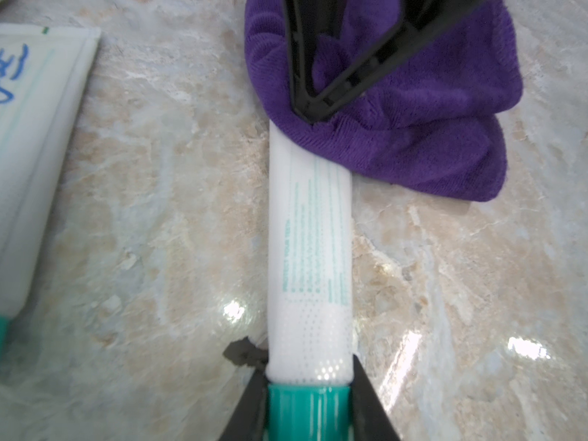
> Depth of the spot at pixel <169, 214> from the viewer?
4.5 in.
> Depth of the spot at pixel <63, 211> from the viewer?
4.4 in.
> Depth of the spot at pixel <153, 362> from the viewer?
3.8 in.
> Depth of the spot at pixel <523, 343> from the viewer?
4.4 in.
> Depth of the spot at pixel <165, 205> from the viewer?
4.6 in.
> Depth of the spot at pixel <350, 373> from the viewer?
3.1 in.
